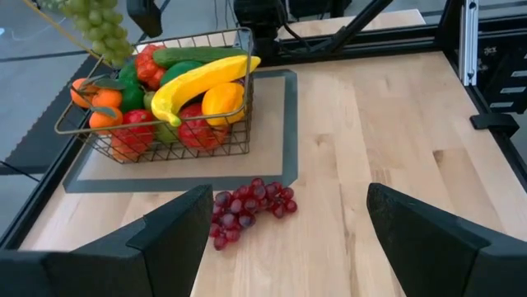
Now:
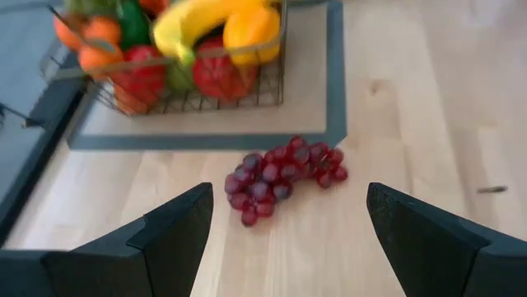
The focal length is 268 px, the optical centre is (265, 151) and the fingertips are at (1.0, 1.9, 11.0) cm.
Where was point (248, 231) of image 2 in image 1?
[219, 254]
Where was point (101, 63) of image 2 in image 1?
[106, 123]
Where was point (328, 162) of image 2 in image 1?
[281, 198]
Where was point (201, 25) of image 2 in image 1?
[186, 96]
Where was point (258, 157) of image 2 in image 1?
[227, 194]
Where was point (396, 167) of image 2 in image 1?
[334, 200]
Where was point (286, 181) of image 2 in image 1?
[249, 212]
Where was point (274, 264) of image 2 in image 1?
[239, 280]
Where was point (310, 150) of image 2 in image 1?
[266, 188]
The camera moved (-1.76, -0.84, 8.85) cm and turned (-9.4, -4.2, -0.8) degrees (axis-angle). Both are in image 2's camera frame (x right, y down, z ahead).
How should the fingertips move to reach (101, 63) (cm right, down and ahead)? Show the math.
Same point in image 1: (106, 123)
Lens distortion: small
Corrected for the turn = (106, 123) rotated by (9.4, 4.2, 0.8) degrees = (128, 77)
Parallax in x = 128 − 101 = 27 px
Pixels from centre = 128 − 265 = -137 px
Depth = (focal length × move right − pixels from centre × move ahead) ÷ parallax = (268 × (-1.76) − (-137) × 8.85) ÷ 27 = (-471.68 − (-1212.45)) ÷ 27 = 740.77 ÷ 27 = 27.4 cm
Right of the camera ≈ -17.0 cm
Down from the camera ≈ -9.1 cm
From the fingertips = (right, down, depth) − fingertips = (-17.0, -9.1, 27.4) − (1.0, 1.9, 11.0) = (-18.0, -11.0, 16.4) cm
Would the fingertips close on that exact spot? no
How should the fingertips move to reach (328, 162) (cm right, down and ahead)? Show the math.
Same point in image 1: (281, 198)
Lens distortion: small
Corrected for the turn = (281, 198) rotated by (9.4, 4.2, 0.8) degrees = (300, 154)
Parallax in x = 300 − 328 = -28 px
Pixels from centre = 300 − 265 = 35 px
Depth = (focal length × move right − pixels from centre × move ahead) ÷ parallax = (268 × (-1.76) − 35 × 8.85) ÷ (-28) = (-471.68 − 309.75) ÷ (-28) = -781.43 ÷ (-28) = 27.9 cm
Right of the camera = (x − centre x) × depth ÷ focal length = (328 − 265) × 27.9 ÷ 268 = 6.6 cm
Down from the camera = (y − centre y) × depth ÷ focal length = (162 − 151) × 27.9 ÷ 268 = 1.1 cm
From the fingertips = (right, down, depth) − fingertips = (6.6, 1.1, 27.9) − (1.0, 1.9, 11.0) = (5.6, -0.8, 16.9) cm
Would the fingertips close on that exact spot? no
